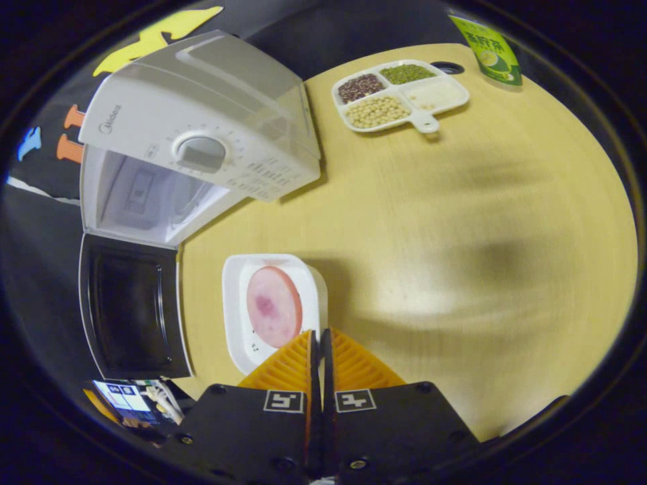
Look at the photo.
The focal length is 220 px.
Query: What's the as-the-crow-flies distance from the microwave oven at (203, 135) to the white plate at (237, 297)?
Result: 18 centimeters
Query: Guess how far pixel (200, 238) is from the lens.
Result: 37 centimeters
Query: Depth of the white plate at (237, 297) from the viewer?
Result: 21 centimeters
Query: What's the distance from my viewpoint to the microwave oven at (203, 135)?
Result: 12 centimeters
Query: What's the z-distance of pixel (486, 177) from the camera?
Result: 14 centimeters
Query: From the camera, how far is pixel (179, 186)?
Result: 38 centimeters
